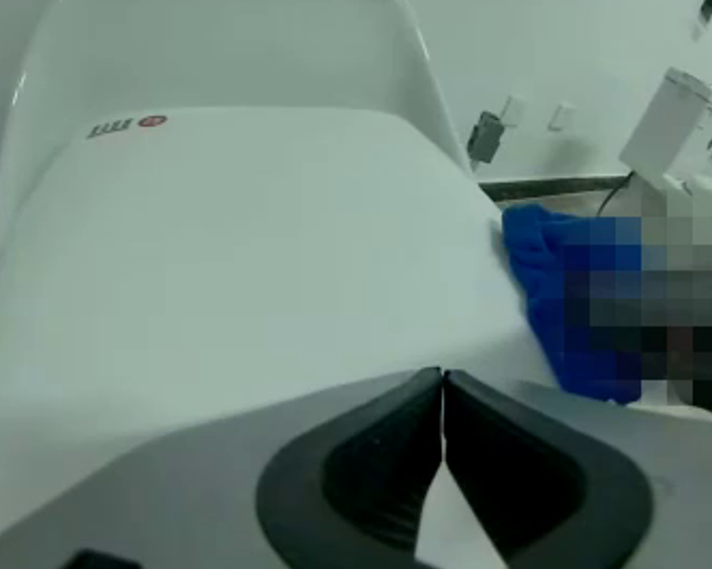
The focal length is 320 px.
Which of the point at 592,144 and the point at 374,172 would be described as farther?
the point at 592,144

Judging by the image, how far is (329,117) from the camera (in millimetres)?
276

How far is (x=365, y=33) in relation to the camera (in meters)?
0.274

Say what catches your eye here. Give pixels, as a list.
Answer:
- lid (247, 267)
- cloth (565, 288)

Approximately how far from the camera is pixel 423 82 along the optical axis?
0.300 meters

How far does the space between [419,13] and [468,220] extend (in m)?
0.536

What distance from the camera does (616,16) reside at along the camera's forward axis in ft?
1.737

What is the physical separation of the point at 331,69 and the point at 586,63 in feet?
2.984

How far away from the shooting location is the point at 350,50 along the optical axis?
28.1 cm

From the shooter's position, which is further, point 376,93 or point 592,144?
point 592,144

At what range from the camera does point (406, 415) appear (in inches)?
3.53

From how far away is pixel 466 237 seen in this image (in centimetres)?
22.3

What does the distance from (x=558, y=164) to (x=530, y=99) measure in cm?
39.6

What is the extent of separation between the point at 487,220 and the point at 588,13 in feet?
2.860

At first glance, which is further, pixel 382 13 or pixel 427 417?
pixel 382 13

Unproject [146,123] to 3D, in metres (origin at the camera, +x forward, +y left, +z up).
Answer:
(0.216, 0.164, 0.111)

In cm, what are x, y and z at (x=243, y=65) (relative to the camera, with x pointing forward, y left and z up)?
(26.1, 11.5, 19.5)

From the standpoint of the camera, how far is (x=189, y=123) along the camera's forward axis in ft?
0.749
